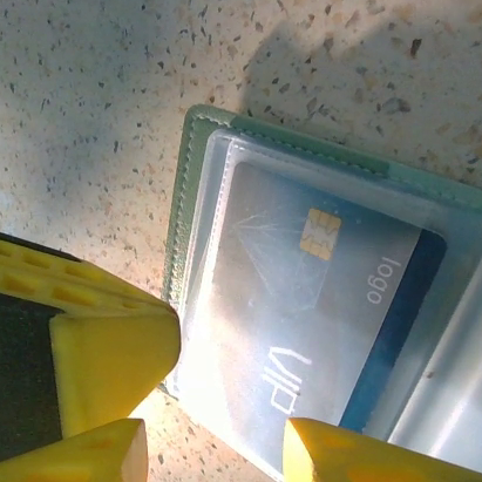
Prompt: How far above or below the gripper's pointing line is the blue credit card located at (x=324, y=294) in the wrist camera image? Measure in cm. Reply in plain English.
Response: Just 1.6 centimetres up.

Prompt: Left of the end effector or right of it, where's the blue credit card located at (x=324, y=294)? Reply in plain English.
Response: I'd say right.

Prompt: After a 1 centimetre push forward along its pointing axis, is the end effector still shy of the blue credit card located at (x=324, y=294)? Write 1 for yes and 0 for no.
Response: 1

